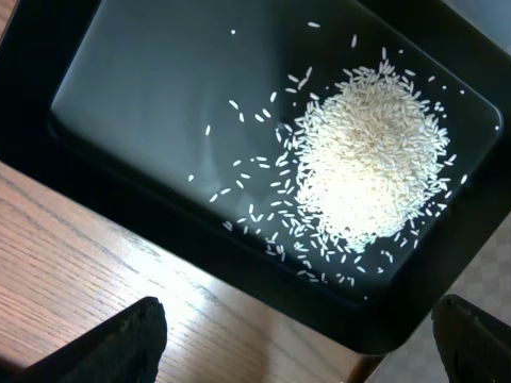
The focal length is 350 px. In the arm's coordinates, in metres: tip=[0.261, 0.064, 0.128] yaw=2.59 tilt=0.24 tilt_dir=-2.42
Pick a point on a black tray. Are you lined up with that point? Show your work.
Black tray: at (101, 99)
Spot straight below the gripper: (281, 197)
Offset right in the image ≈ -0.107 m
Offset up in the image ≈ 0.061 m
Image right, in the arm's axes = (cos(yaw), sin(yaw)) = (cos(2.59), sin(2.59)) = (-0.852, 0.524)
Image up, in the arm's axes = (-sin(yaw), cos(yaw)) = (-0.524, -0.852)
Move = offset right × image right + offset up × image up = -0.107 × (-0.852, 0.524) + 0.061 × (-0.524, -0.852) = (0.059, -0.108) m
Target = tip + move = (0.261, 0.064) + (0.059, -0.108) = (0.320, -0.044) m
Distance to move = √(0.059² + (-0.108)²) = 0.123 m
Lined up (within 0.02 m)? 0.123 ≥ 0.02, so no
